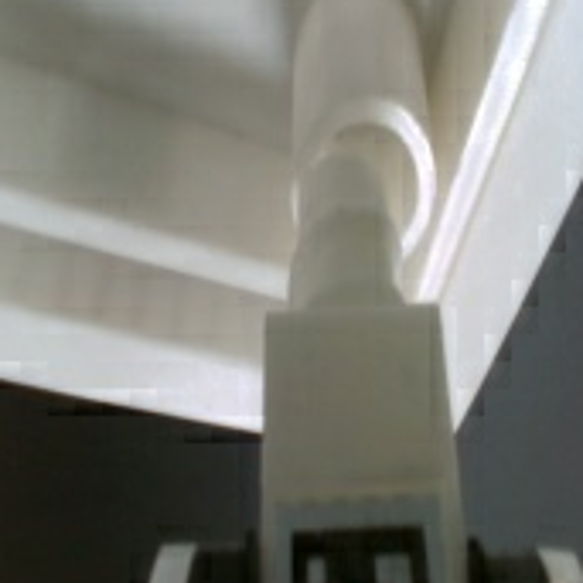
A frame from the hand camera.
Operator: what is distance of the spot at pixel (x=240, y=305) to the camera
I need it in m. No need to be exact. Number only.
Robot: 0.16
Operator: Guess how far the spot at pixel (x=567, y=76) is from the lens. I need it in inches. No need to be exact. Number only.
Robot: 4
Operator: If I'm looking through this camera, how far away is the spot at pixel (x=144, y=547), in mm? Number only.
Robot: 272
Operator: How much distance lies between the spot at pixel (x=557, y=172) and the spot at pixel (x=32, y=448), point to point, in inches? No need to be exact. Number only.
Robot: 8
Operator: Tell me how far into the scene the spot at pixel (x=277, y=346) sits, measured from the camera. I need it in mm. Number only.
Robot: 82
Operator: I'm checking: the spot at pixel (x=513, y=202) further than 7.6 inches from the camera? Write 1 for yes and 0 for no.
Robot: 0
